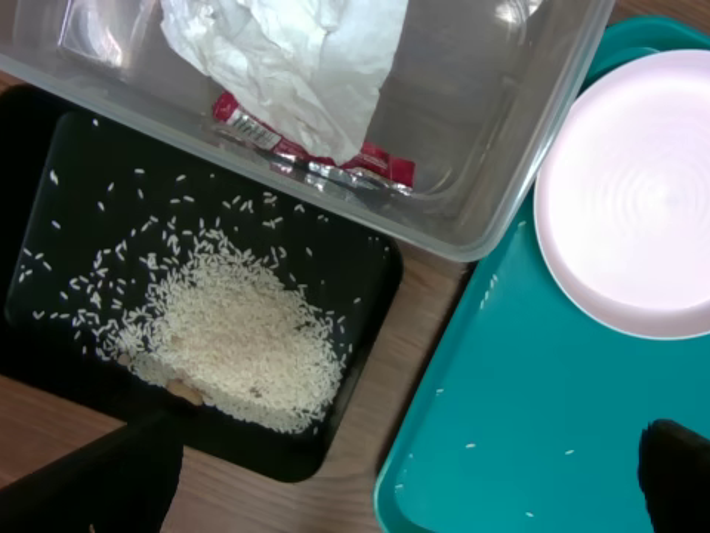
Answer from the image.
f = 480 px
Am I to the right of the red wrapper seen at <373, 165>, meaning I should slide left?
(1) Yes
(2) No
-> (1)
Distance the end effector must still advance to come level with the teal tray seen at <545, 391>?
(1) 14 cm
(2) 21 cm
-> (2)
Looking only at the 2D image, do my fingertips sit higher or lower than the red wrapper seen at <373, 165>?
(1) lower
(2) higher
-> (1)
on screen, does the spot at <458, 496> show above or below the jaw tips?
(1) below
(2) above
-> (1)
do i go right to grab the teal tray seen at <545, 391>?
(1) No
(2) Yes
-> (2)
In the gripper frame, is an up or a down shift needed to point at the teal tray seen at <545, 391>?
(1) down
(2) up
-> (1)
